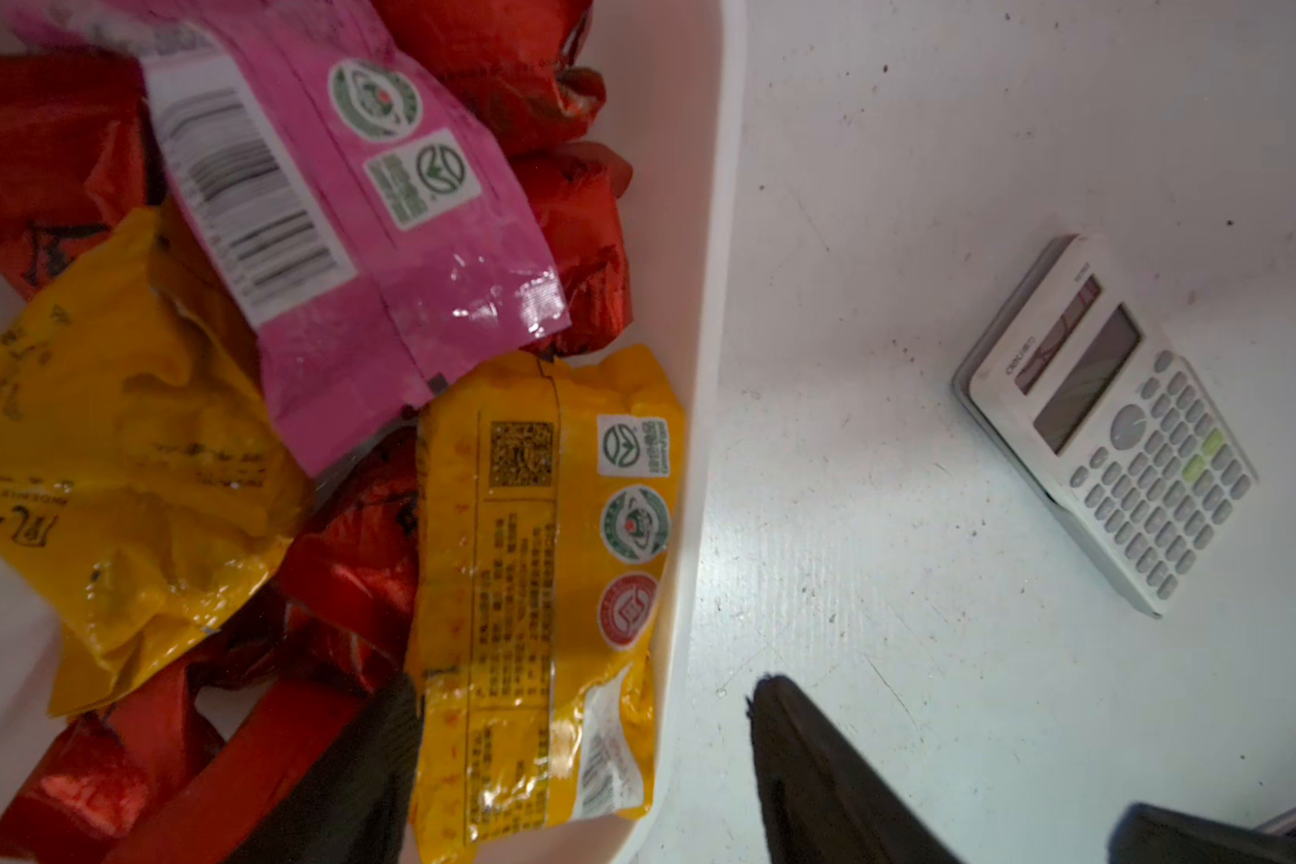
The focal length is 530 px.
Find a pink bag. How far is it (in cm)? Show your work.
Pixel: (348, 190)
Edges: (190, 223), (423, 70)
Apparent size = √((423 − 190)² + (223 − 70)²) = 279 px
Physical size ≈ 4.4 cm
Depth = focal length × physical size ÷ apparent size = 530 × 4.4 ÷ 279 = 8.4 cm
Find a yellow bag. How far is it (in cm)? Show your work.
Pixel: (552, 462)
Edges: (416, 610), (653, 622)
Apparent size = √((653 − 416)² + (622 − 610)²) = 237 px
Physical size ≈ 4.7 cm
Depth = focal length × physical size ÷ apparent size = 530 × 4.7 ÷ 237 = 10.5 cm
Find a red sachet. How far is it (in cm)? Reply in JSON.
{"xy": [12, 134], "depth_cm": 10.0}
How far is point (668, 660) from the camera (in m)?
0.122
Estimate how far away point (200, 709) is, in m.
0.123
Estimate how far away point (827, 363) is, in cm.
19.8
